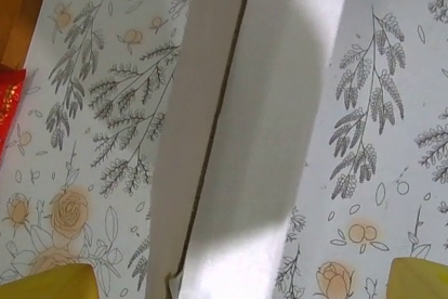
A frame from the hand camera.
[request] Distance between end-effector fingertips and the box seen at <263, 106>?
[reply] 3.9 cm in a straight line.
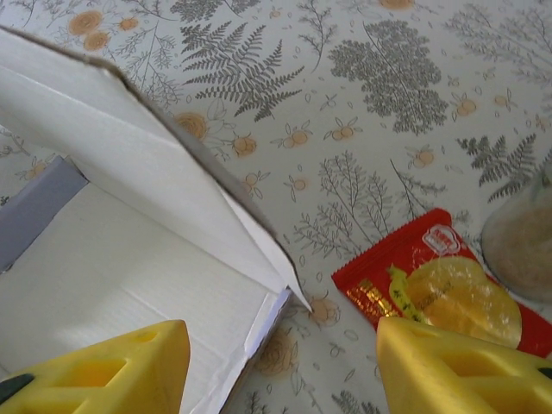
[request] Distance between end-effector fingertips and the red snack packet seen at <435, 289>?
[reply] 13.3 cm in a straight line.
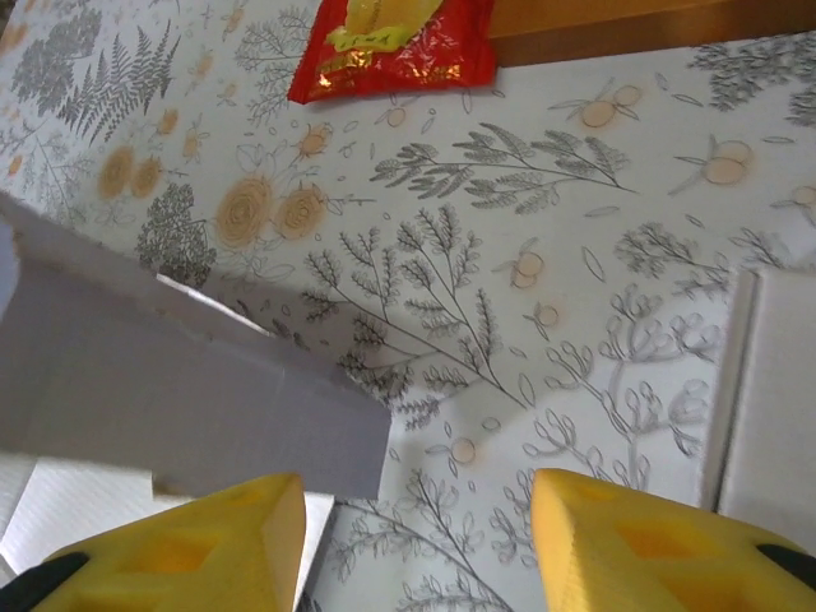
[request] Distance between end-effector fingertips and the red packet seen at <389, 43>?
[reply] 19.5 cm in a straight line.
